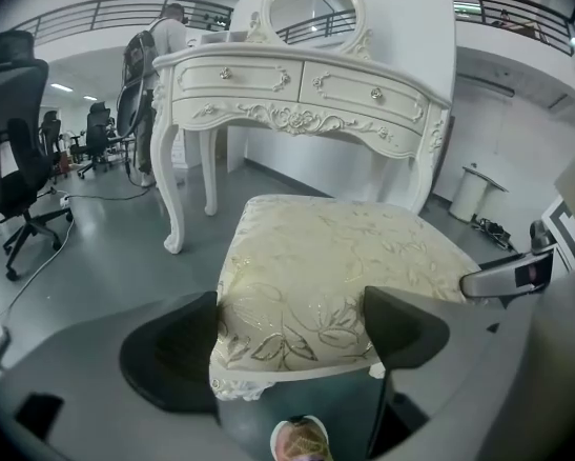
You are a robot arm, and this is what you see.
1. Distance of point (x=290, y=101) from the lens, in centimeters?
35.2 cm
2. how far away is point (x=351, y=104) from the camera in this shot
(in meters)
0.334 m
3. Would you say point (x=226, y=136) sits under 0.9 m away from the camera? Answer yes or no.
No
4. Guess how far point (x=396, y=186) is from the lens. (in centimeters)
87.3 cm
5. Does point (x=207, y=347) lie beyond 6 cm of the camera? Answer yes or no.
Yes
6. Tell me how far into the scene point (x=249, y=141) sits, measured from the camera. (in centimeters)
200.9 cm
